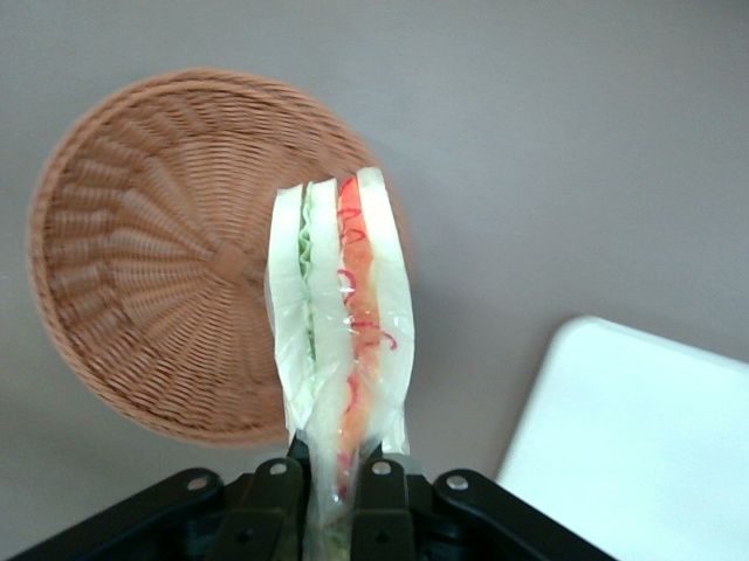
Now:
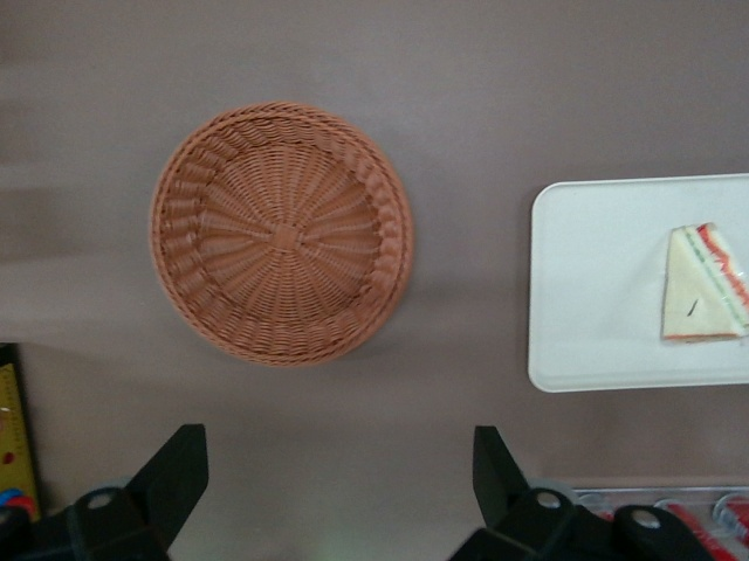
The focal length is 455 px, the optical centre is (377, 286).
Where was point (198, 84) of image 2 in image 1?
[186, 19]
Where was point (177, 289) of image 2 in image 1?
[50, 282]
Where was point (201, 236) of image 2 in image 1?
[118, 221]
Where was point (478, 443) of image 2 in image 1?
on the gripper
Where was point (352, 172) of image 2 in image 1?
hidden
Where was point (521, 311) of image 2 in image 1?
[496, 455]
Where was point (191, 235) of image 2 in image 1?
[102, 214]
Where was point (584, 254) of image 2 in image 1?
[596, 413]
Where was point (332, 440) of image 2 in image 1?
hidden
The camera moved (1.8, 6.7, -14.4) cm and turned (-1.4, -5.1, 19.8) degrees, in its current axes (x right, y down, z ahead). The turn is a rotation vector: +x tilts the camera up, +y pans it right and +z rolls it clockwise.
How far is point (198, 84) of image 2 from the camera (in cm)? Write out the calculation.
In image 1: (186, 19)
Lens distortion: small
Corrected for the turn = (186, 19) rotated by (1.4, 5.1, -19.8) degrees = (152, 87)
Parallax in x = 152 - 198 = -46 px
Pixels from centre = 152 - 377 = -225 px
Depth = (focal length * move right - pixels from centre * move ahead) / parallax = (455 * 1.8 - (-225) * (-14.4)) / (-46) = (819 - 3240) / (-46) = -2421 / (-46) = 52.6 cm
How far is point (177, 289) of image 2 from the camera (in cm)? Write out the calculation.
In image 1: (50, 282)
Lens distortion: small
Corrected for the turn = (50, 282) rotated by (1.4, 5.1, -19.8) degrees = (123, 370)
Parallax in y = 370 - 289 = 81 px
Pixels from centre = 370 - 286 = 84 px
Depth = (focal length * move down - pixels from centre * move ahead) / parallax = (455 * 6.7 - 84 * (-14.4)) / 81 = (3048.5 - (-1209.6)) / 81 = 4258.1 / 81 = 52.6 cm
